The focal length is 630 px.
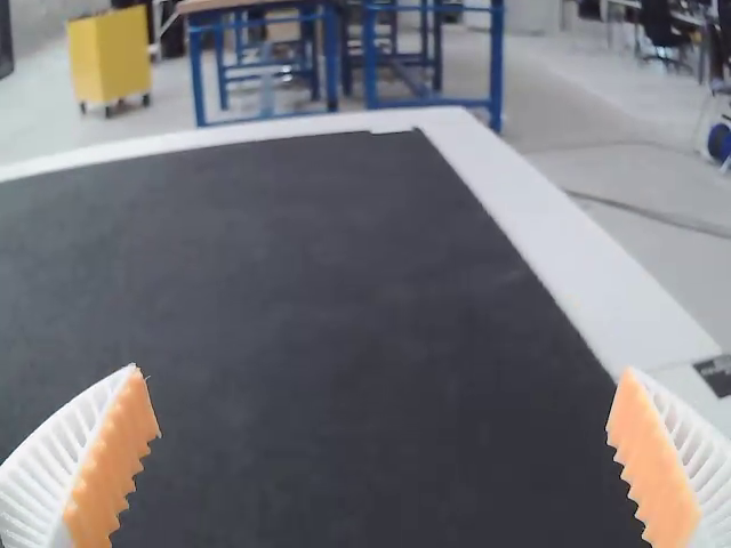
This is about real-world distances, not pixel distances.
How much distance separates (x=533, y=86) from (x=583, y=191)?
2.39 m

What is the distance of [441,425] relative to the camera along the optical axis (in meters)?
0.39

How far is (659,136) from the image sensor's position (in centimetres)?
400.4

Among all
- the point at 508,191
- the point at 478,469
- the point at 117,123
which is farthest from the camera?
the point at 117,123

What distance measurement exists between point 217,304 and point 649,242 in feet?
7.95

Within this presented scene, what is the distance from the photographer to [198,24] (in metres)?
3.26

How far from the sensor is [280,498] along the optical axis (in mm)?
337

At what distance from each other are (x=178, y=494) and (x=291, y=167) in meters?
0.59

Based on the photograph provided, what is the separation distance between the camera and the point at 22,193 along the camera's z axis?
85.3 centimetres

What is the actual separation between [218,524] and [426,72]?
4785 millimetres

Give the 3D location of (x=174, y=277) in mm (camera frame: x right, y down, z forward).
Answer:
(-191, -9, 576)

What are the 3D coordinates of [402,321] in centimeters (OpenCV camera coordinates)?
(2.2, 2.7, 49.8)

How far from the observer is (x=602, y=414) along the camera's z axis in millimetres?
385

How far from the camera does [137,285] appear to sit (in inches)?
22.26

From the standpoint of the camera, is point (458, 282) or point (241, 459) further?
point (458, 282)

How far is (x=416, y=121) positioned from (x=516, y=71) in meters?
4.96

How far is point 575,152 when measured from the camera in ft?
11.83

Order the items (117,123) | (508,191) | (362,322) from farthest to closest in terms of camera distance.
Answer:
(117,123)
(508,191)
(362,322)

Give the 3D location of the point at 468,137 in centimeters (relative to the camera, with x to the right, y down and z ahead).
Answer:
(14.8, -23.4, 95.1)

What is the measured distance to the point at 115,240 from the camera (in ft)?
2.17

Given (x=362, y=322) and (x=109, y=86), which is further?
(x=109, y=86)

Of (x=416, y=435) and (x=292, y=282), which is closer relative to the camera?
(x=416, y=435)

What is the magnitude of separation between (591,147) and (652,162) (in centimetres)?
42.6
